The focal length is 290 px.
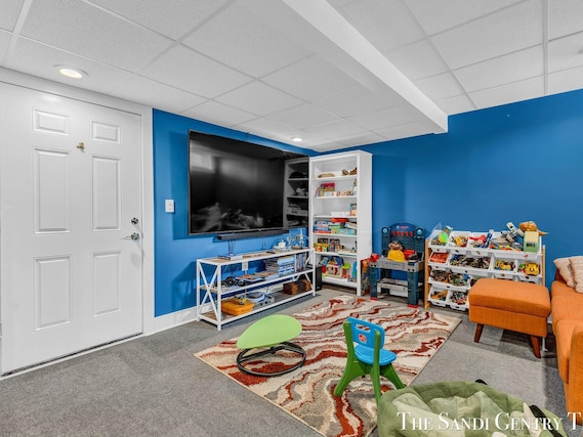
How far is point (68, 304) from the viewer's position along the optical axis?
8.30 feet

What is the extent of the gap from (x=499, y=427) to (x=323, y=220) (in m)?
3.92

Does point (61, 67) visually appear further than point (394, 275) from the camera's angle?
No

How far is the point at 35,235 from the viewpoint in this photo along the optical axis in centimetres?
238

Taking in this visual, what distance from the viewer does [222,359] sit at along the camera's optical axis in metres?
2.39

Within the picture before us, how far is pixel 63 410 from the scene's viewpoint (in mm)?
1848

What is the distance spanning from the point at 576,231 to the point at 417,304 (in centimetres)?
179

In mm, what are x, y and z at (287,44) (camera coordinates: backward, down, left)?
(-1921, -1151, 22)

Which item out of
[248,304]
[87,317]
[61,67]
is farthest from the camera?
[248,304]

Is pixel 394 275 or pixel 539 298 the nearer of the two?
pixel 539 298

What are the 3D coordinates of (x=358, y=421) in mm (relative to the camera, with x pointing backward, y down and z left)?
(-1634, 1150, -381)

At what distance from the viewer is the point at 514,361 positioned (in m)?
2.22

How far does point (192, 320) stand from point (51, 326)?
4.07 ft

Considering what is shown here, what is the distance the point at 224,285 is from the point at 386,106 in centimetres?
260

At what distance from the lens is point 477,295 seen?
8.14ft

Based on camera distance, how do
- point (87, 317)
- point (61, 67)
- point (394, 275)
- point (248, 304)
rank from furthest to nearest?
point (394, 275) > point (248, 304) > point (87, 317) > point (61, 67)

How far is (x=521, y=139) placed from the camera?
10.3ft

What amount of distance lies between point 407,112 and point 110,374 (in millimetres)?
3429

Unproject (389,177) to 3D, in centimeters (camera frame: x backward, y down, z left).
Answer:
(-430, -62, -148)

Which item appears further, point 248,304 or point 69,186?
point 248,304

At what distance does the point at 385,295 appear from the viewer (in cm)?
407

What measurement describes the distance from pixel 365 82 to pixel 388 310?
8.34 feet

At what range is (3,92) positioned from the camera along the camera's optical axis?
2.25 meters
